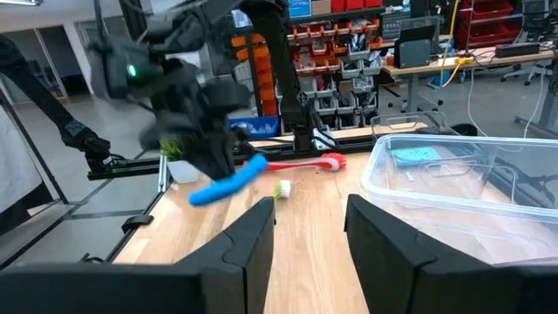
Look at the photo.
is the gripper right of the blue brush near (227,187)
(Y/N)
Y
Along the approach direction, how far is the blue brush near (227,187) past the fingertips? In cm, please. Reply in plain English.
Looking down the gripper's axis, the fingertips are behind the blue brush near (227,187) by 22.1 centimeters.
